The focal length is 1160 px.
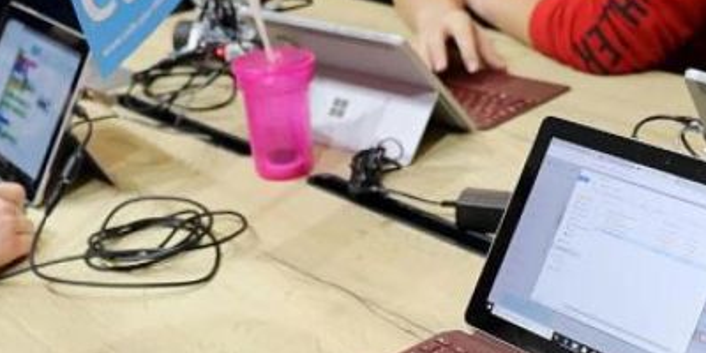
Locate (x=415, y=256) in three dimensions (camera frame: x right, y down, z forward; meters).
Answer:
(0.07, 0.09, 1.30)

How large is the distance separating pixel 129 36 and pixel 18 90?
0.93ft

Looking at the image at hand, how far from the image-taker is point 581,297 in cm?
101

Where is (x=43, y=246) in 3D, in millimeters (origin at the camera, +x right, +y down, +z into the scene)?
(-366, 84, 1413)

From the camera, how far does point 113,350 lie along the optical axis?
45.8 inches

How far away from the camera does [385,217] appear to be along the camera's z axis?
141cm

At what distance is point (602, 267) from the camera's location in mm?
1001

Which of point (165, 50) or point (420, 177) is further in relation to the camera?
point (165, 50)

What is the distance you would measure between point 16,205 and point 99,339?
1.00 ft

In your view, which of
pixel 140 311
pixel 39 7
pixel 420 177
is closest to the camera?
pixel 140 311

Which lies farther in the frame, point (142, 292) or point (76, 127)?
point (76, 127)

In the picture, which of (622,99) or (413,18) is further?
(413,18)

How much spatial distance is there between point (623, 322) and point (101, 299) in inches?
22.9

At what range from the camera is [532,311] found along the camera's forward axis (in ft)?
3.44

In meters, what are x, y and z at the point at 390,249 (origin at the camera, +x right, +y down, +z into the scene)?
(0.04, 0.08, 1.32)

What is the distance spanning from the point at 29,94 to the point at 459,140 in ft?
1.90

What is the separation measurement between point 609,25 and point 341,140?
18.9 inches

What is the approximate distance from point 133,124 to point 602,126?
699mm

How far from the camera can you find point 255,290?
125 cm

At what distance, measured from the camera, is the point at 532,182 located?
42.3 inches

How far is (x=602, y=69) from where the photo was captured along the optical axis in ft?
5.93

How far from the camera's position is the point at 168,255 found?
4.41 ft

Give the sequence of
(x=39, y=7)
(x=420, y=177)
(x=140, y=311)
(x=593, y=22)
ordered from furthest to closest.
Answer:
1. (x=39, y=7)
2. (x=593, y=22)
3. (x=420, y=177)
4. (x=140, y=311)
